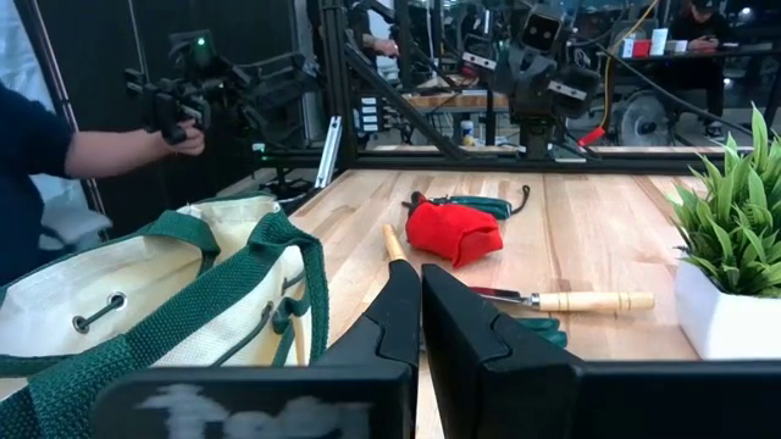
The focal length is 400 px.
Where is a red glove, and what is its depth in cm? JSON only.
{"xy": [452, 231], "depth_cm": 42.6}
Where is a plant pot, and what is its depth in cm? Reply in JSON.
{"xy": [730, 323], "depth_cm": 26.4}
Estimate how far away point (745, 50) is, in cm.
345.9
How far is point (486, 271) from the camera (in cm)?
43.1
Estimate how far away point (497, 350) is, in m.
0.06
